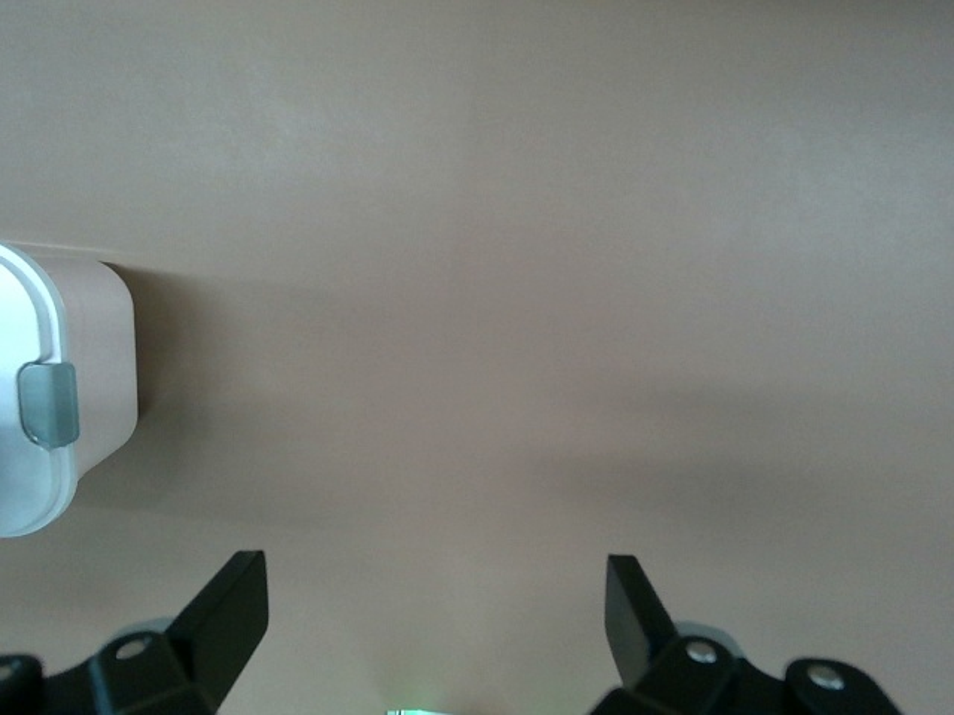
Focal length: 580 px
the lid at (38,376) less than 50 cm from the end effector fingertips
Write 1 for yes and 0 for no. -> 1
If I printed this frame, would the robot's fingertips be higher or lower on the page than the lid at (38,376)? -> lower
